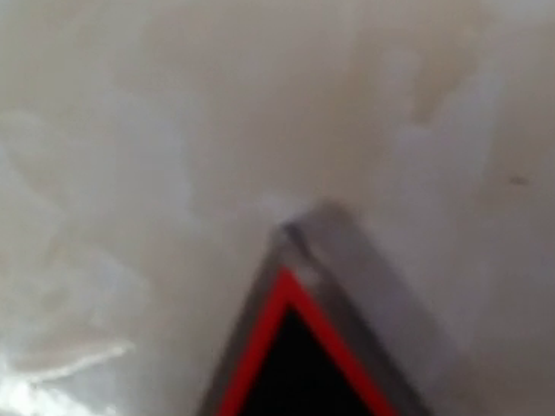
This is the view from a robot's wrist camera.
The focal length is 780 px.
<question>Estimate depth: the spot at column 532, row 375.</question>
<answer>approximately 11.5 cm</answer>
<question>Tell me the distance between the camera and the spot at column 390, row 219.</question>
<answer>approximately 11.6 cm</answer>
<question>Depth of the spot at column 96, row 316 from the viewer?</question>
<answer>approximately 12.6 cm</answer>
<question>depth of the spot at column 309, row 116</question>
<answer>approximately 11.7 cm</answer>
